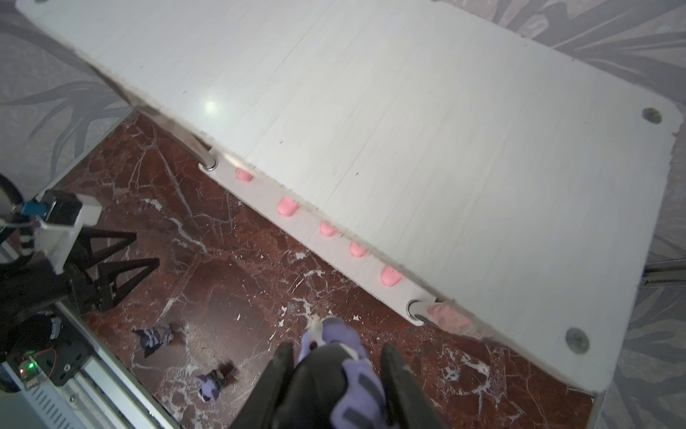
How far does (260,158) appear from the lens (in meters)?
0.165

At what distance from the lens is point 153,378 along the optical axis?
0.437 metres

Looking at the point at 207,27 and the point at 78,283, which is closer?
the point at 207,27

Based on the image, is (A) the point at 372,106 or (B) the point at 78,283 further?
(B) the point at 78,283

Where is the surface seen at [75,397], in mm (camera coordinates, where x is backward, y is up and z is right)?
(-427, -301, -457)

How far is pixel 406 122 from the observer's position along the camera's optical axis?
0.170m

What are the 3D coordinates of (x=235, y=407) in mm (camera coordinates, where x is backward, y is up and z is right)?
(-422, -313, -172)

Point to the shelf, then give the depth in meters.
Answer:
[408,129], 0.168 meters

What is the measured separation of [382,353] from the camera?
0.094 m

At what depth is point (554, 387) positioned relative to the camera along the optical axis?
0.423 meters

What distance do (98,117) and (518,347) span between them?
909 mm

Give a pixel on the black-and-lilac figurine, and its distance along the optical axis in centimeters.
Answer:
(348, 379), 7.4 centimeters

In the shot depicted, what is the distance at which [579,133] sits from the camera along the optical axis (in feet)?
0.542

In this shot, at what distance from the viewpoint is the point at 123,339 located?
0.456 m

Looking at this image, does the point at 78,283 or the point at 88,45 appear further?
the point at 78,283

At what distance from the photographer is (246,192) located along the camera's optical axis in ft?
1.525

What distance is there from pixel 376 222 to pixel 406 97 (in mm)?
92

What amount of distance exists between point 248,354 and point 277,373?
439 mm

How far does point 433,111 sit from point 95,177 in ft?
2.380
